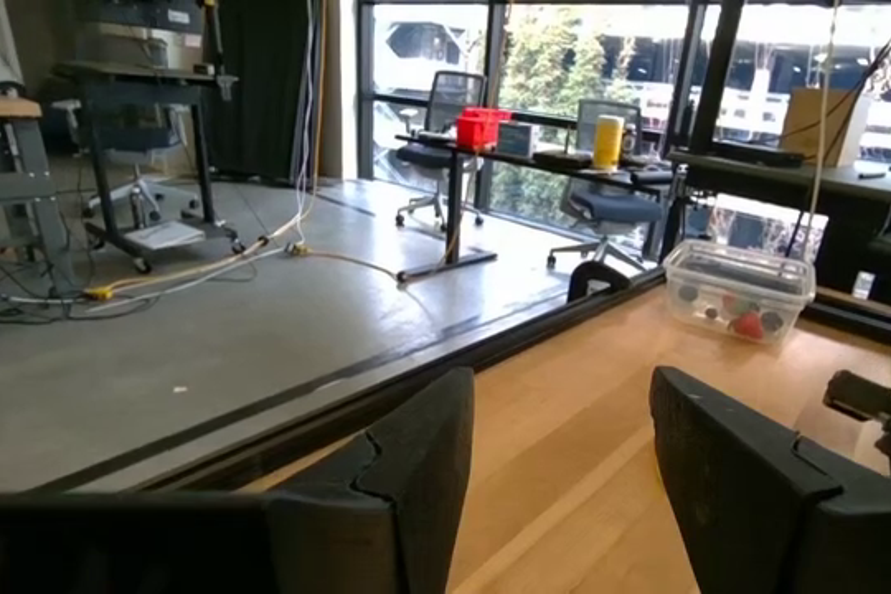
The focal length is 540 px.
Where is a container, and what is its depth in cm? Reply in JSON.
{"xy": [740, 289], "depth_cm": 59.2}
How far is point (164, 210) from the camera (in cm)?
348.1
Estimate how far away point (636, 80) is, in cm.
341.0
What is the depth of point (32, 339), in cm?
201.5
